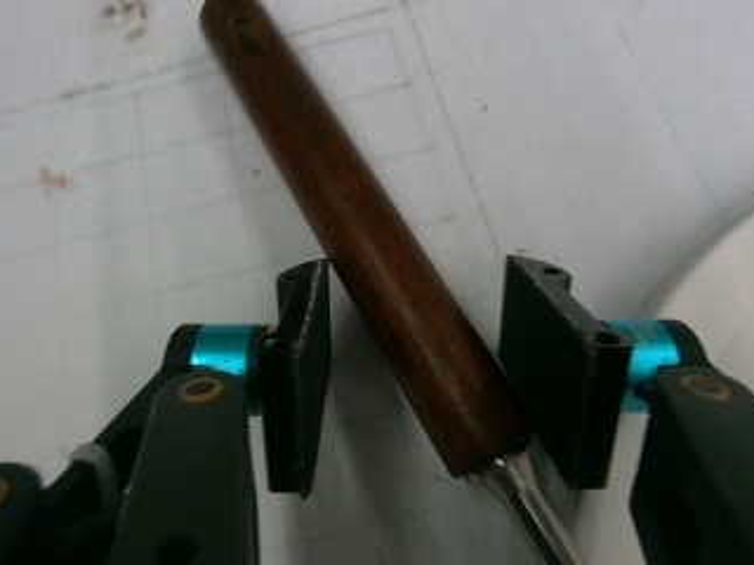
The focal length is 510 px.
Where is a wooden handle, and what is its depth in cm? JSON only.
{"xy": [453, 384], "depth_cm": 9.2}
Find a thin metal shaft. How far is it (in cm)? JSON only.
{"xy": [510, 476], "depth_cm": 9.3}
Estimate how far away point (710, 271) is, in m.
0.097
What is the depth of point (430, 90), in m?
0.129
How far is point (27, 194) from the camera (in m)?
0.129
